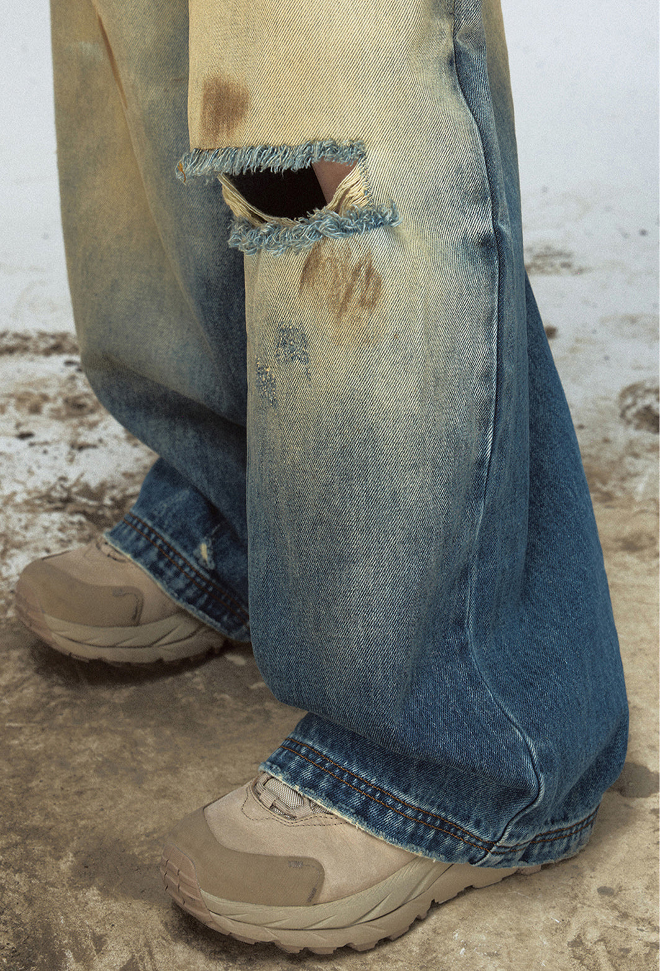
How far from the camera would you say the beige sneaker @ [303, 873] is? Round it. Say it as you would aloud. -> Eighty-six centimetres.
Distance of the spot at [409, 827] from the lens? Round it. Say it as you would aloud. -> Eighty-seven centimetres.
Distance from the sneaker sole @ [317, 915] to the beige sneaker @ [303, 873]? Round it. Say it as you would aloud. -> Three centimetres.
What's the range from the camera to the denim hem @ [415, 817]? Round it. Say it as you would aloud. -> Eighty-seven centimetres.
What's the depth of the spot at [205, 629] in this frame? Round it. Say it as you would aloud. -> One hundred fourteen centimetres.
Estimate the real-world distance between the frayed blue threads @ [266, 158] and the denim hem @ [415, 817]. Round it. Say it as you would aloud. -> Forty-two centimetres.
